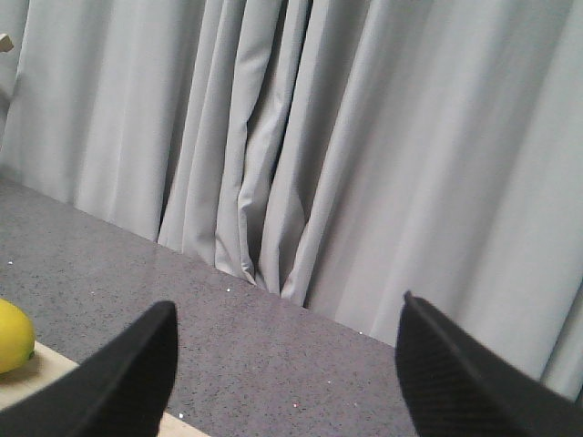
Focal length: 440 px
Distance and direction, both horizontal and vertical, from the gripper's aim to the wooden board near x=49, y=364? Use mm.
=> About 232 millimetres to the left and 221 millimetres down.
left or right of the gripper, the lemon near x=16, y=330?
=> Left.
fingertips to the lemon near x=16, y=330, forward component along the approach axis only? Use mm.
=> 234 millimetres or so.
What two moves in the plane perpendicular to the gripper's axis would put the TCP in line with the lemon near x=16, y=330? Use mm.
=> In the tool frame, pointing the fingers straight at the lemon near x=16, y=330 calls for a shift of 239 millimetres to the left and 165 millimetres down.
